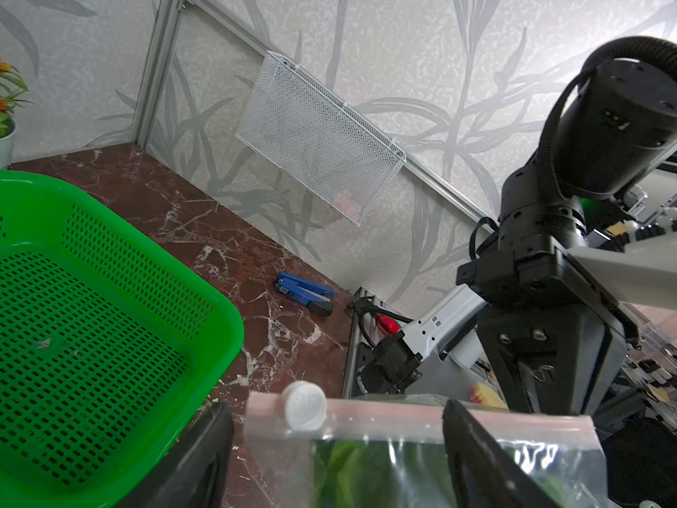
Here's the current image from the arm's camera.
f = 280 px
How far does the hand need to go straight ahead to be even with the green basket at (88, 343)?
Options: 5 cm | 22 cm | 11 cm
=> 22 cm
Whether the green basket is to the gripper's right.
Options: No | Yes
=> No
